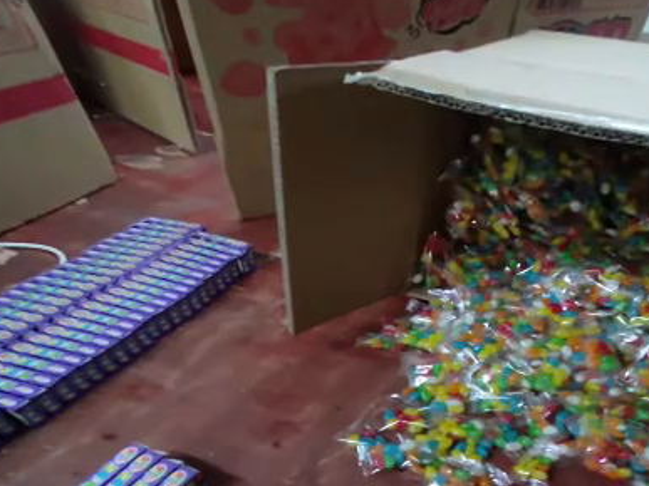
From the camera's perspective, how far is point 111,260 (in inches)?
27.43

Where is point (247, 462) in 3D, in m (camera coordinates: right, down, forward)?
(-0.071, 0.264, 0.449)

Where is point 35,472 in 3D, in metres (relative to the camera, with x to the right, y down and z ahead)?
(-0.250, 0.266, 0.459)

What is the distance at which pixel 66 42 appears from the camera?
49.17 inches

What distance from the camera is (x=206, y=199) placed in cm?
92.1

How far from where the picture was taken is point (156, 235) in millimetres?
753

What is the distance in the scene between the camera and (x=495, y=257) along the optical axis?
0.621 m

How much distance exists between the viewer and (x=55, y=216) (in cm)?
88.8

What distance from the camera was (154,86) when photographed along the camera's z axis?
1.070 m

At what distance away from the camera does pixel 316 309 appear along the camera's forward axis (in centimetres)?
53.9

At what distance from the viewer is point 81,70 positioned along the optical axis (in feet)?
4.199

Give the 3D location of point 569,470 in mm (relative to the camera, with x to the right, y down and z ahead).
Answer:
(220, 272, 403)
